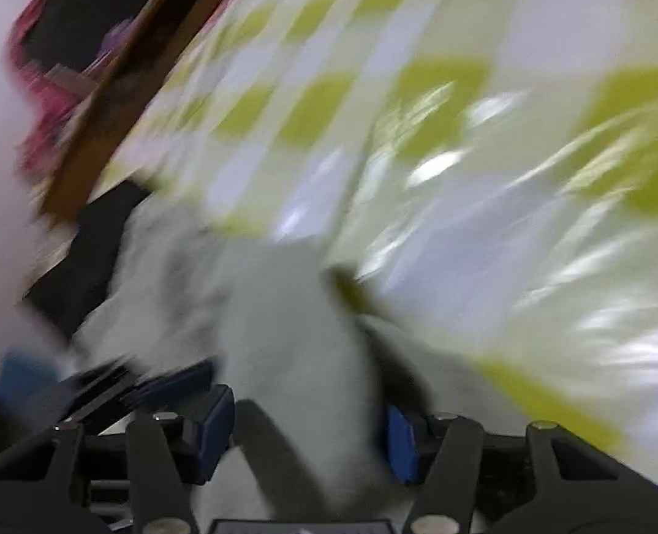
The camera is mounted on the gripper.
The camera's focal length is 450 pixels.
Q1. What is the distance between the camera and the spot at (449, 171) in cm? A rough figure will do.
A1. 20 cm

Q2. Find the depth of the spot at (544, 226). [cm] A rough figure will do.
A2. 15 cm

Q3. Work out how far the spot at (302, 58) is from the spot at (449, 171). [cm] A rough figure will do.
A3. 24 cm

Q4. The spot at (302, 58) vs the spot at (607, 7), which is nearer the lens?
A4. the spot at (607, 7)

